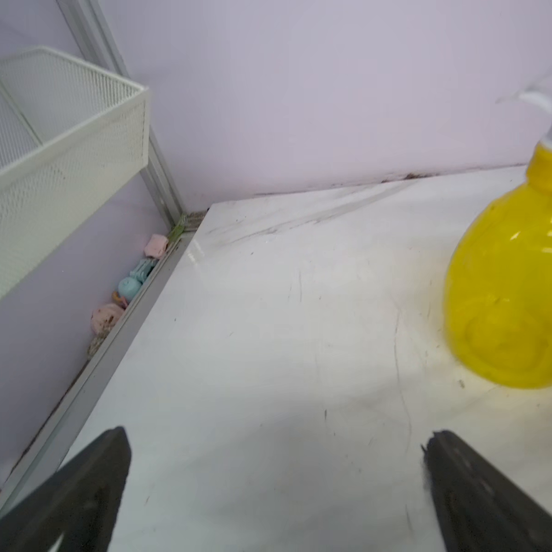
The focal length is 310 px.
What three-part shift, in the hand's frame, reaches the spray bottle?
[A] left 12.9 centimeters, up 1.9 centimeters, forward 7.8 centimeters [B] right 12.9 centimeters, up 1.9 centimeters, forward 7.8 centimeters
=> B
